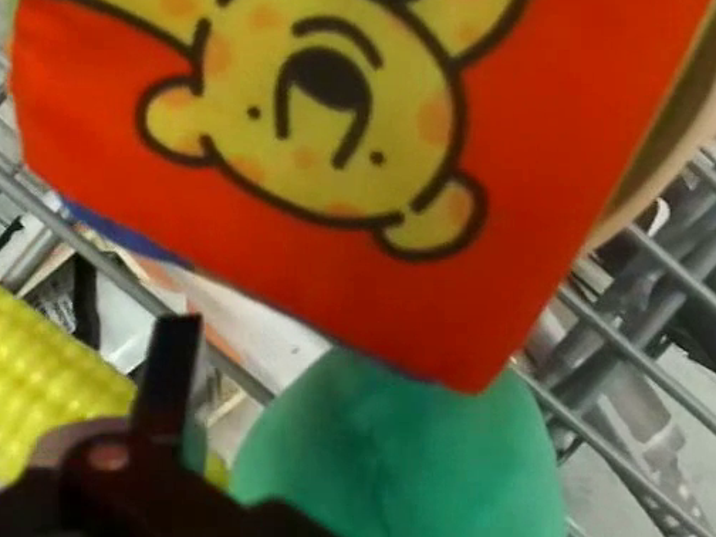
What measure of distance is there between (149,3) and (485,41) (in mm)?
41

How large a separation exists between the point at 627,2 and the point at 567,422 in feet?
0.46

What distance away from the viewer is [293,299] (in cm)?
14.0

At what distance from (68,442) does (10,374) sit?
95 millimetres

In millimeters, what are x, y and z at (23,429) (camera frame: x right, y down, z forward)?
(-65, 31, 200)

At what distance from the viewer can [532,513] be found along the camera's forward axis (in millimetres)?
200

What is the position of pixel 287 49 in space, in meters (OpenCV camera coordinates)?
(-0.008, -0.026, 0.122)

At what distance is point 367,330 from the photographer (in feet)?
0.46

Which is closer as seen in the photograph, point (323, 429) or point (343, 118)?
point (343, 118)

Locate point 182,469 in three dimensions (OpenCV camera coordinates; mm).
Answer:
(-19, 21, 110)

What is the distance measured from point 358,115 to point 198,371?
0.04 metres

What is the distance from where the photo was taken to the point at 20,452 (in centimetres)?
20.0

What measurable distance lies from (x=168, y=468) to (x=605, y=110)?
0.201 feet

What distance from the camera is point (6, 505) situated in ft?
0.36

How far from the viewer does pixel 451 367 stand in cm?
14.0

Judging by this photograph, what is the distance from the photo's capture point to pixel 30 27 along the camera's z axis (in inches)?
5.26

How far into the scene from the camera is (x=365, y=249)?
5.22 inches

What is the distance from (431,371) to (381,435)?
0.155 ft

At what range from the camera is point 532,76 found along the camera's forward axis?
0.379ft

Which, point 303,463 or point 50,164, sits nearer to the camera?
point 50,164

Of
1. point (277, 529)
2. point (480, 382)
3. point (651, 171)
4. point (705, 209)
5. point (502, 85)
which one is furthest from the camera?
point (705, 209)

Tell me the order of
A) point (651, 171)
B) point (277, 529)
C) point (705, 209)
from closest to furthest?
point (277, 529) < point (651, 171) < point (705, 209)

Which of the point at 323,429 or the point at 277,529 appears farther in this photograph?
the point at 323,429
